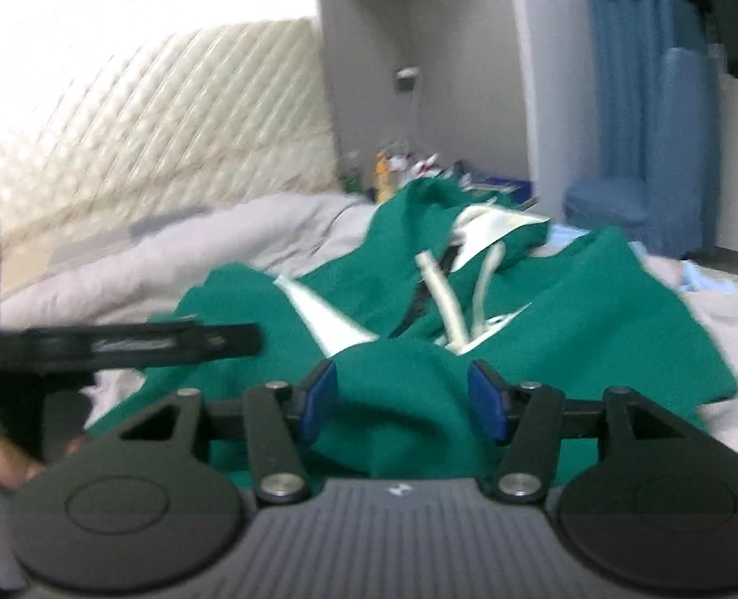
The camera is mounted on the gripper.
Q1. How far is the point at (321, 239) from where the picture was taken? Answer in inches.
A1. Depth: 27.5 inches.

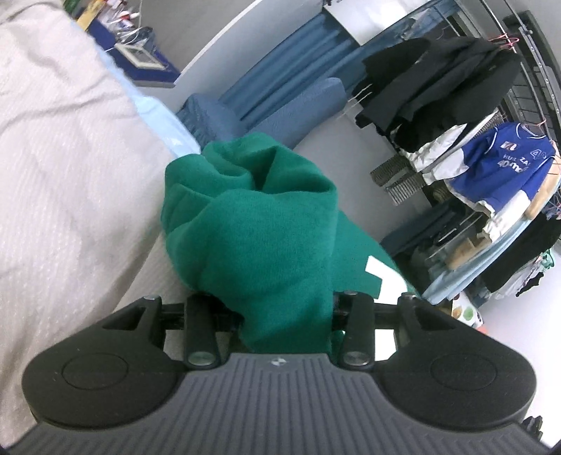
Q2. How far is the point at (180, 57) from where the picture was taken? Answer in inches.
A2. Depth: 33.1 inches.

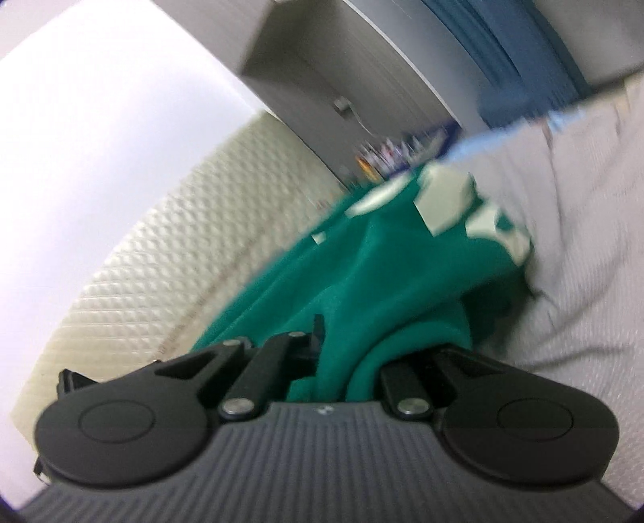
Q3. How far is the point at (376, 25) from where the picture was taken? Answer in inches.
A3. Depth: 41.8 inches.

